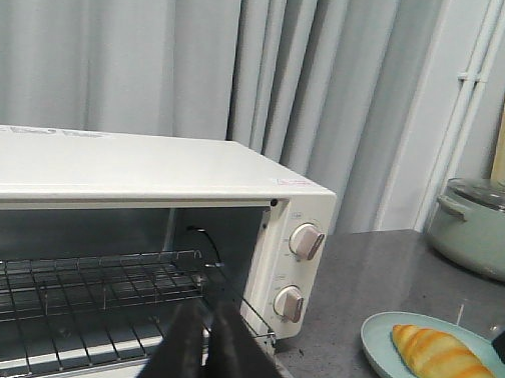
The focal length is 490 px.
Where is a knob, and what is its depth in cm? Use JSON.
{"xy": [305, 241], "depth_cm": 50.1}
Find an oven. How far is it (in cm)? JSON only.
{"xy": [78, 234], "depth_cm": 62.7}
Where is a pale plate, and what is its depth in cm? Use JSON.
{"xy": [381, 351], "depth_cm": 60.8}
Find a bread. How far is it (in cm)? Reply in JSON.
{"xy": [432, 353], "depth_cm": 57.7}
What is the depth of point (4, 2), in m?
0.59
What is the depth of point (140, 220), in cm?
65.6
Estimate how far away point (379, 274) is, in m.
0.84
